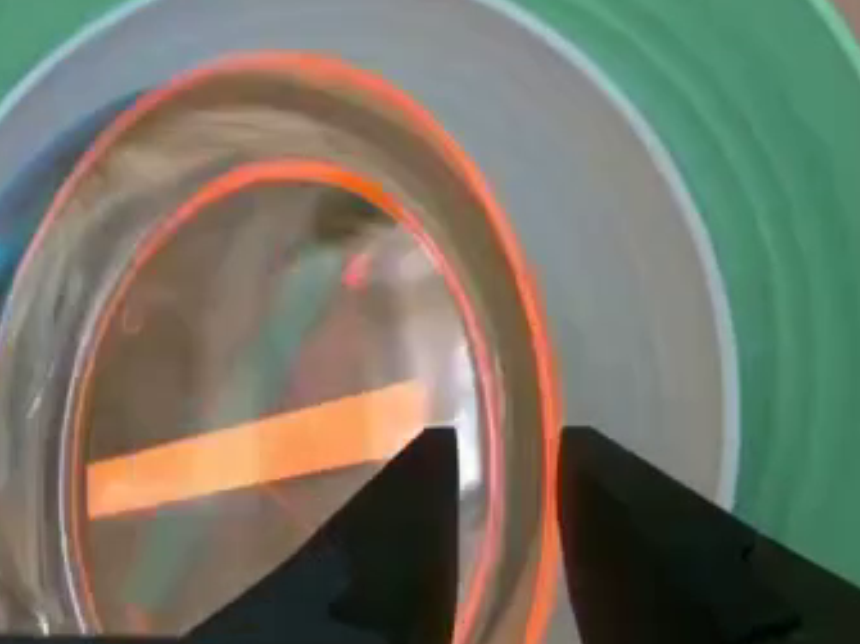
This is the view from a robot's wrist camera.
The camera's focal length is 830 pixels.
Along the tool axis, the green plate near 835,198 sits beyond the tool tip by 6.5 centimeters.
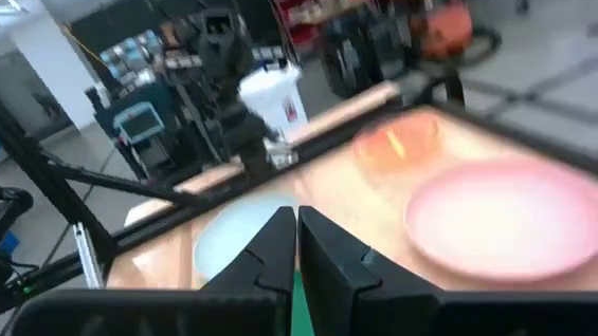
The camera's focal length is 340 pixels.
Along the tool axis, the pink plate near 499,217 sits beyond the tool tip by 26.1 centimeters.
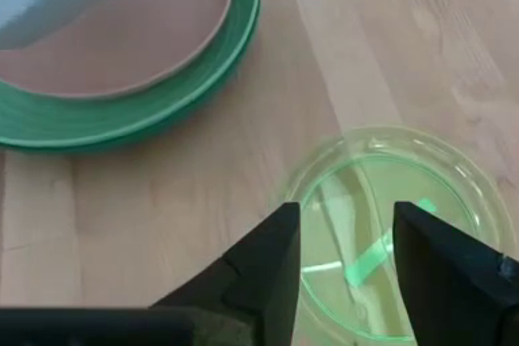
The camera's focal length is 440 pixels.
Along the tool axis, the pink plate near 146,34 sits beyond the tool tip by 22.4 centimeters.
